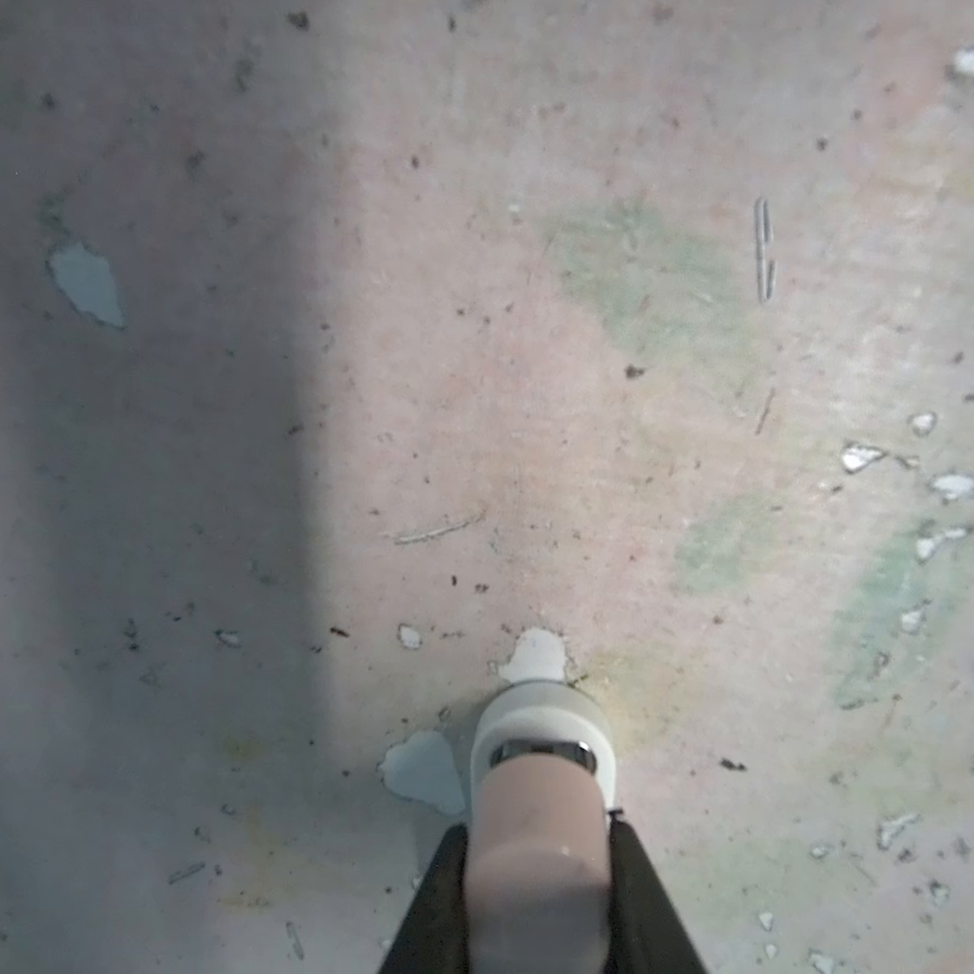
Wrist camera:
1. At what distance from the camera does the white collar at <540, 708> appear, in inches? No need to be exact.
approx. 4 inches
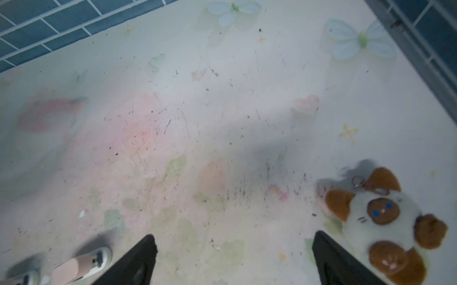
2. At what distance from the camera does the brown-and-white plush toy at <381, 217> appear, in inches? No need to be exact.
approx. 6 inches
